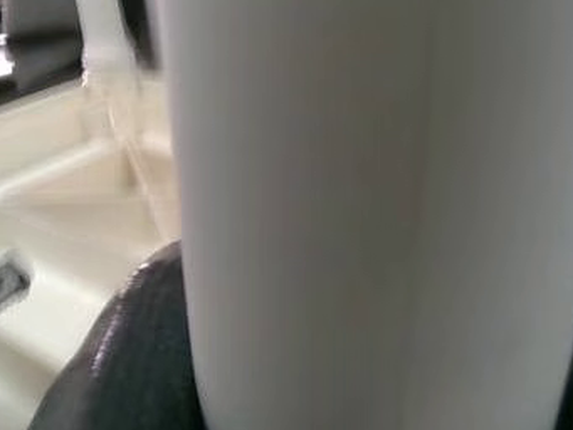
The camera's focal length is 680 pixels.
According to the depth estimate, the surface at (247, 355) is 5.8 centimetres from the camera.
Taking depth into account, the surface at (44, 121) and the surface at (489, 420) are 52.6 centimetres apart.
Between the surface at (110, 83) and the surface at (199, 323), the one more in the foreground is the surface at (199, 323).
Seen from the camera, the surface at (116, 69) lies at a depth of 59.3 centimetres.
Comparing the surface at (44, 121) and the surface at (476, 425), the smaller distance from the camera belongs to the surface at (476, 425).
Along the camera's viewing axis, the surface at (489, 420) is 5.7 centimetres out.
